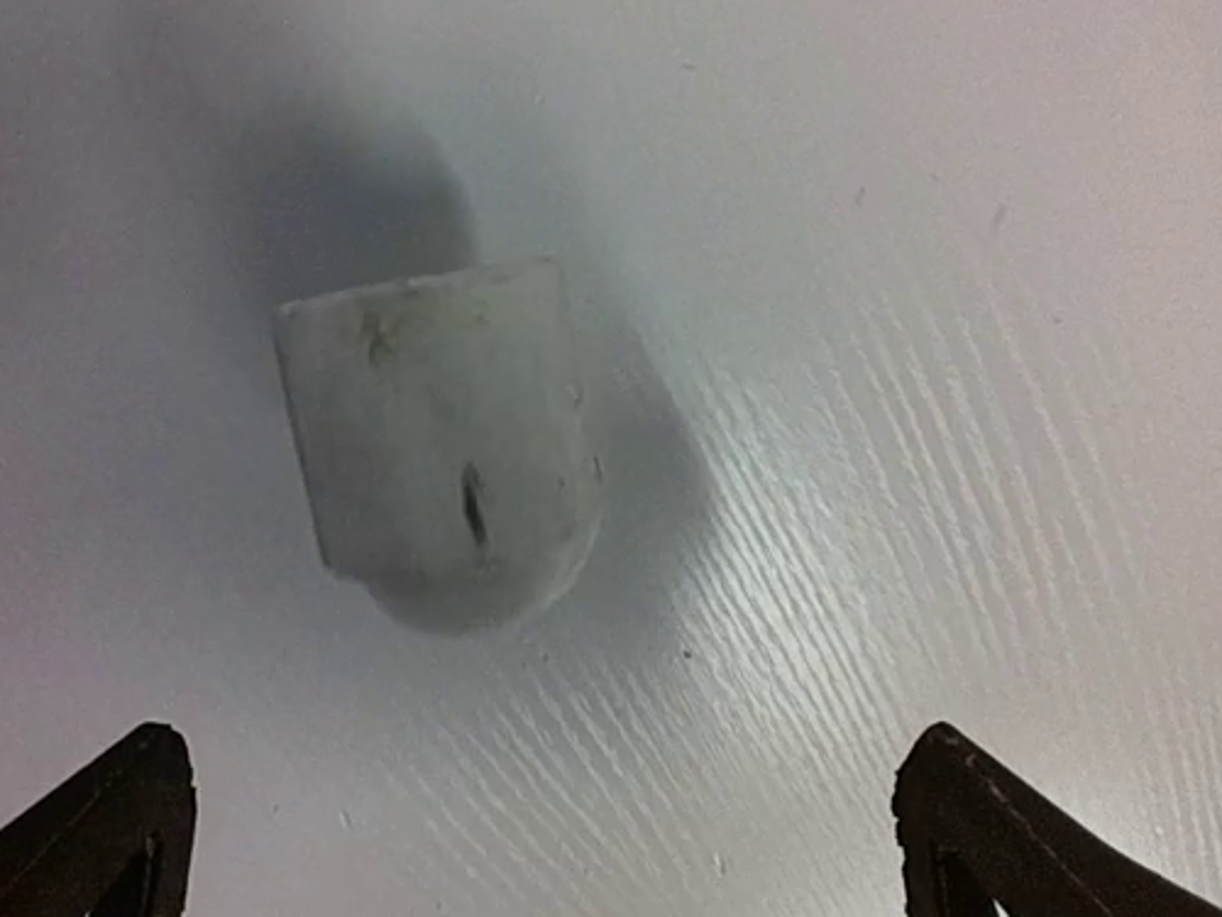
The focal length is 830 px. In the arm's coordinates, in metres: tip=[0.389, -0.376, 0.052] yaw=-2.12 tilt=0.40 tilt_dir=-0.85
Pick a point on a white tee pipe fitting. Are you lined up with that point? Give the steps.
White tee pipe fitting: pixel (436, 394)
Going straight down, the gripper lands at: (525, 645)
Offset right in the image ≈ -0.013 m
Offset up in the image ≈ 0.050 m
Image right, in the arm's axes = (cos(yaw), sin(yaw)) = (cos(-2.12), sin(-2.12)) = (-0.522, -0.853)
Image up, in the arm's axes = (-sin(yaw), cos(yaw)) = (0.853, -0.522)
Move = offset right · image right + offset up · image up = -0.013 · (-0.522, -0.853) + 0.050 · (0.853, -0.522) = (0.049, -0.015) m
Target = tip + move = (0.389, -0.376) + (0.049, -0.015) = (0.438, -0.391) m
Distance to move = √(0.049² + (-0.015)²) = 0.051 m
Lined up (within 0.02 m)? 0.051 ≥ 0.02, so no
